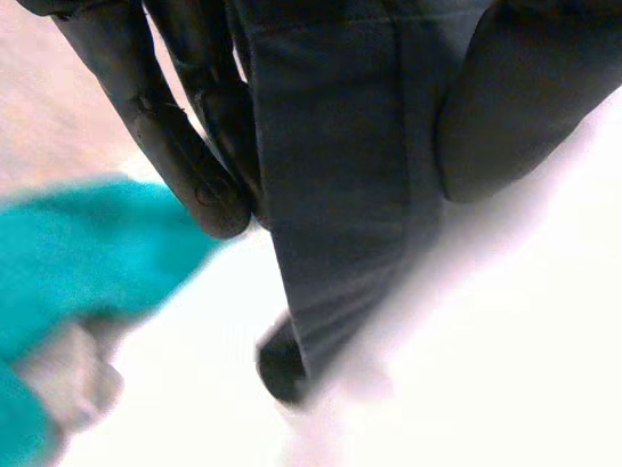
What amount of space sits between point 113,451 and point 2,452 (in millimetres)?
64

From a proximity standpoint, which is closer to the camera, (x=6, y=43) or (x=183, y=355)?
(x=183, y=355)

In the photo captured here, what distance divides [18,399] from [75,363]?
37 millimetres

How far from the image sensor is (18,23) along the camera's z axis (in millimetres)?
504

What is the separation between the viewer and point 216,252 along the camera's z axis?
1.263 feet

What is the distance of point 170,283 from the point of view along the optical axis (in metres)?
0.375

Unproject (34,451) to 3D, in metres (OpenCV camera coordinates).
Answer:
(-0.182, 0.144, 0.299)

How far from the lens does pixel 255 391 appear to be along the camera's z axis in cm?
29.6

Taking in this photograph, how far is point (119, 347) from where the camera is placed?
0.351m

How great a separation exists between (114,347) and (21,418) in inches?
2.89

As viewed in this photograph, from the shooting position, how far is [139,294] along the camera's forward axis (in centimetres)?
37.2

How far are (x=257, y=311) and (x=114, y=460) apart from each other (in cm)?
13.5

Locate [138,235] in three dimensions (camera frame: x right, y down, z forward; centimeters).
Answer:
(-15.6, 0.2, 41.3)

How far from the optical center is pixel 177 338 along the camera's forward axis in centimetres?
34.1

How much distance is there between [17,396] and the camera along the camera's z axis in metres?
0.298

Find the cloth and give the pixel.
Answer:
(340,188)
